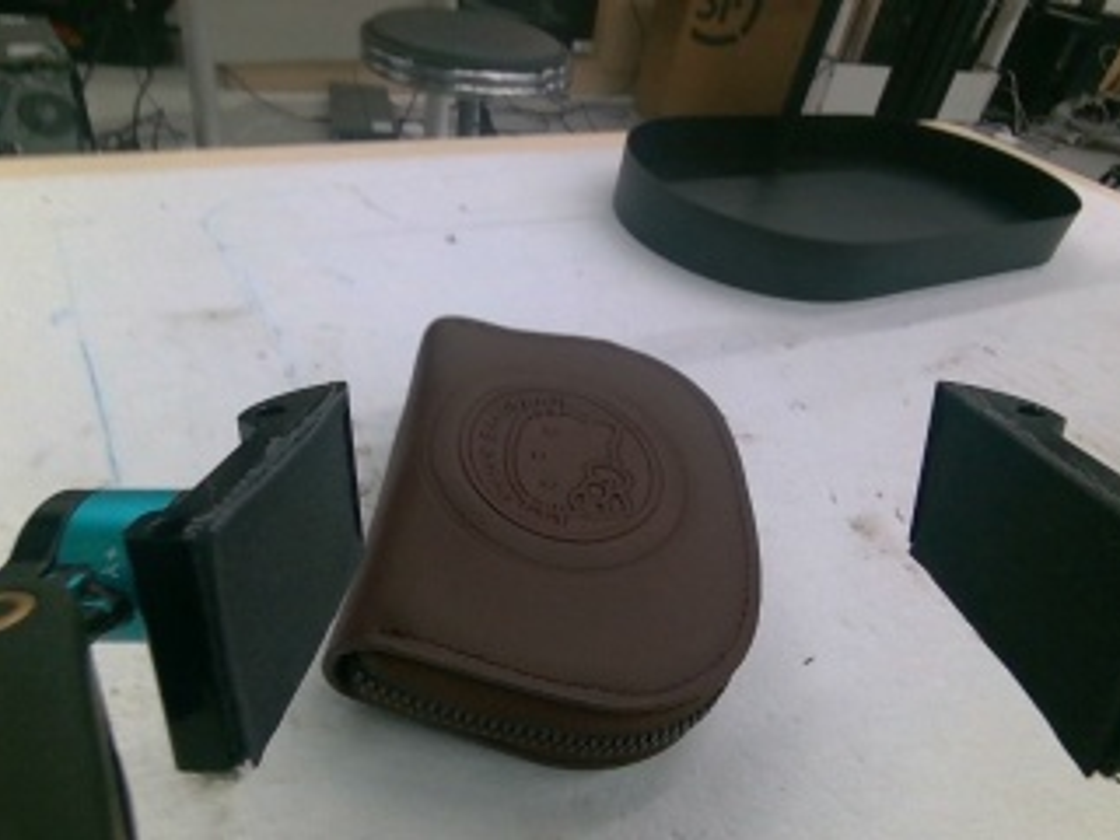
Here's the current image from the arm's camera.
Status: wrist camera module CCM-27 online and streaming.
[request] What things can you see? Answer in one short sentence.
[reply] I see a brown zippered pouch, a dark tray, a stool, a cardboard box and two black gripper fingers.
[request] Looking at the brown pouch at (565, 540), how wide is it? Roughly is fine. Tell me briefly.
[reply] Close to 83 millimetres.
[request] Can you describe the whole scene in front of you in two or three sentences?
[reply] A brown zippered pouch with a round embossed design lies on a scuffed white tabletop between my two black gripper fingers. Behind it is a dark, shallow tray with rounded ends. Past the table's edge I can see a round stool, a cardboard box and some cables and equipment.
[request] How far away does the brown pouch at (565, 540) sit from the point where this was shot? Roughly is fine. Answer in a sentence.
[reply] The brown pouch at (565, 540) sits about 160 millimetres away.
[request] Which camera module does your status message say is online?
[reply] Module CCM-27
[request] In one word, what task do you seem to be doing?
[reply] Grasping
